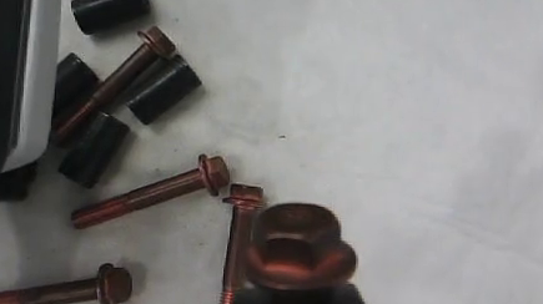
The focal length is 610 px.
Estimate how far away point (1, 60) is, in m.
0.162
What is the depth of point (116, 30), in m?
0.267
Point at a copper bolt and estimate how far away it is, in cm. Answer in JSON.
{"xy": [211, 177], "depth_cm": 25.0}
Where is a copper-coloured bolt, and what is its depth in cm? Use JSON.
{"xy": [247, 199], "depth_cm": 25.0}
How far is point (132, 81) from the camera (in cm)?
26.2
